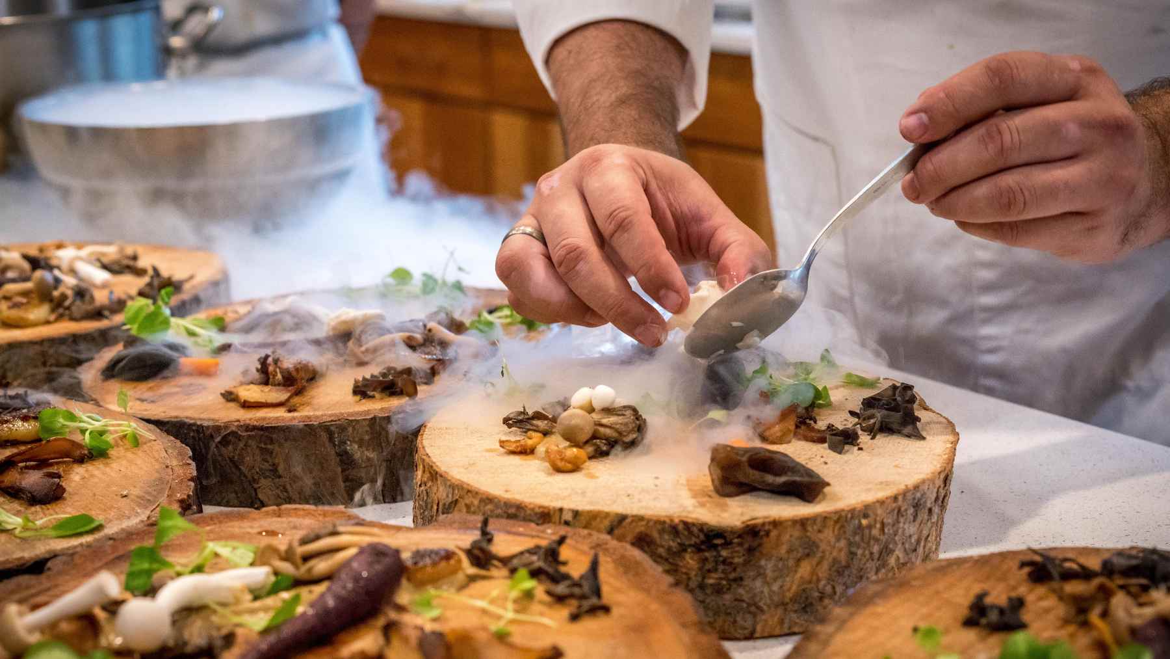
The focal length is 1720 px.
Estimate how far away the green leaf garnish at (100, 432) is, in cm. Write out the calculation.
Opposite edges: (38, 412), (148, 436)
Actual size ≈ 5.4 cm
Size in the image = √((148 - 38)² + (436 - 412)²) = 113 px
Distance = focal length · actual size / size in the image = 1720 · 5.4 / 113 = 82.2 cm
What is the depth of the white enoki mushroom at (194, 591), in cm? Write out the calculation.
Opposite edges: (120, 642), (271, 567)
Actual size ≈ 6.3 cm
Size in the image = √((271 - 120)² + (642 - 567)²) = 169 px
Distance = focal length · actual size / size in the image = 1720 · 6.3 / 169 = 64.1 cm
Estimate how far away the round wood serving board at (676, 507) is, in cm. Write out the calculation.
Opposite edges: (413, 521), (943, 517)
Actual size ≈ 22.6 cm
Size in the image = √((943 - 413)² + (521 - 517)²) = 530 px
Distance = focal length · actual size / size in the image = 1720 · 22.6 / 530 = 73.3 cm
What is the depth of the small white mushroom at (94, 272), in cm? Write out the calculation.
Opposite edges: (72, 262), (111, 281)
Actual size ≈ 2.9 cm
Size in the image = √((111 - 72)² + (281 - 262)²) = 43 px
Distance = focal length · actual size / size in the image = 1720 · 2.9 / 43 = 116.0 cm
